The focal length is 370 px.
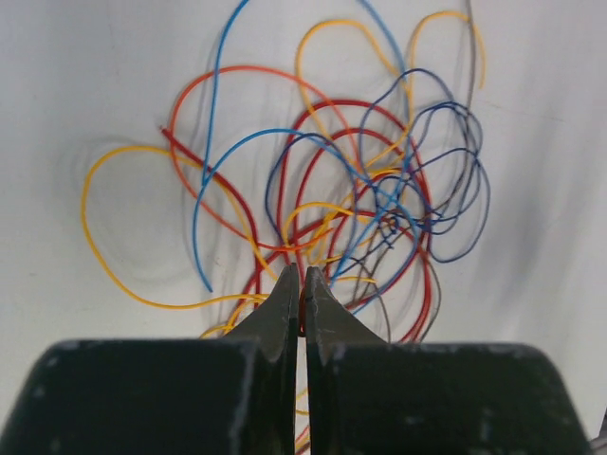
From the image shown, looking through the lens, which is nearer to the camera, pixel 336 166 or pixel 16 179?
pixel 16 179

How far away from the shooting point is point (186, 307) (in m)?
0.210

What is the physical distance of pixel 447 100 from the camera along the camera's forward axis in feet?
0.894

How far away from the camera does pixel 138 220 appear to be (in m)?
0.191

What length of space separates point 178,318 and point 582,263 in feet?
1.440

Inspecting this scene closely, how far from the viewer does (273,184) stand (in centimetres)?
22.1

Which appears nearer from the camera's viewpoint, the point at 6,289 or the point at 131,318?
the point at 6,289

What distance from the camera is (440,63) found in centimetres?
26.3

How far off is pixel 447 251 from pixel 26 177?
0.930 ft

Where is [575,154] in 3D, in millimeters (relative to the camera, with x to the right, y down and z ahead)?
(268, -75, 366)

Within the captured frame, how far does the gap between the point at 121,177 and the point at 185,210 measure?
3.5 cm

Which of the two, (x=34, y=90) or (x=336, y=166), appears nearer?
(x=34, y=90)

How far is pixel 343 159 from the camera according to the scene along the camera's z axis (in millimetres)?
237

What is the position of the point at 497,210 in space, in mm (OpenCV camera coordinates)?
(169, -17, 326)

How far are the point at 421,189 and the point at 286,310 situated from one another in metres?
0.207

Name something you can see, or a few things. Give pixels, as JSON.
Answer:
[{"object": "cables", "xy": [379, 220]}]

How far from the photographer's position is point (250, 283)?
226mm

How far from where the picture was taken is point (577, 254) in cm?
40.7
